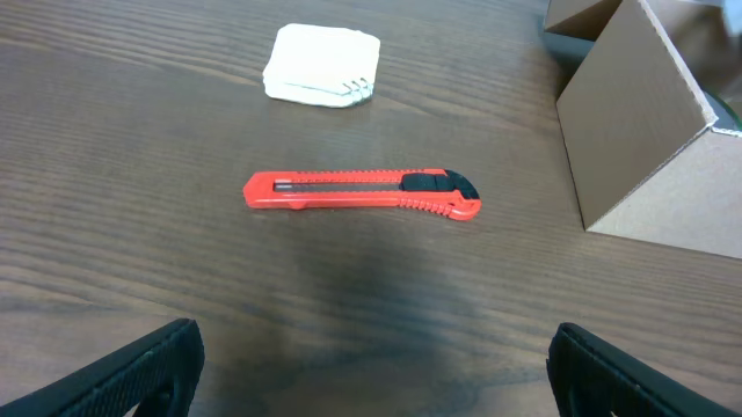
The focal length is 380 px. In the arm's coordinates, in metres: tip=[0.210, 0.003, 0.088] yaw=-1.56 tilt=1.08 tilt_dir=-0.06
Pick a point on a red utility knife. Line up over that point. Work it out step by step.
Red utility knife: at (434, 190)
Spot straight below the gripper: (343, 402)
Error right in the image ≈ 0.050 m
Error up in the image ≈ 0.121 m
Image right, in the arm's axes = (cos(yaw), sin(yaw)) = (cos(-1.56), sin(-1.56)) = (0.011, -1.000)
Image up, in the arm's axes = (-sin(yaw), cos(yaw)) = (1.000, 0.011)
Move = error right × image right + error up × image up = 0.050 × (0.011, -1.000) + 0.121 × (1.000, 0.011) = (0.122, -0.049) m
New position = tip + move = (0.210, 0.003) + (0.122, -0.049) = (0.332, -0.046) m
Length of the move = √(0.122² + (-0.049)²) = 0.131 m
Already lined up (within 0.02 m)? 0.131 ≥ 0.02, so no
